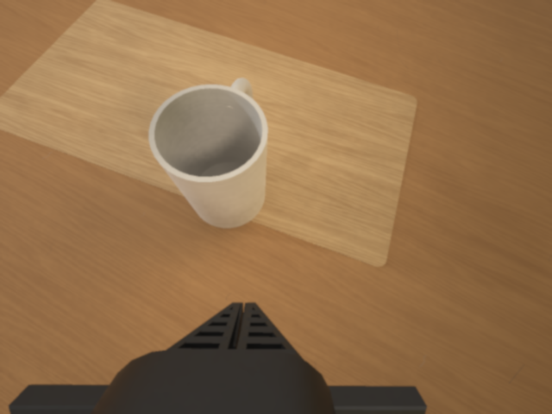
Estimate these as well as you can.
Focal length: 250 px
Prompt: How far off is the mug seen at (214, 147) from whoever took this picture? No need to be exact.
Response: 21 cm, roughly.

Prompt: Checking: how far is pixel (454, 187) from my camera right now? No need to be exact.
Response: I'd say 24 cm.

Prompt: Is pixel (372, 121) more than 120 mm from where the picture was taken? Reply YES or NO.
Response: YES.

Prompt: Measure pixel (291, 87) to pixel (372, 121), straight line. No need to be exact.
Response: Close to 10 cm.

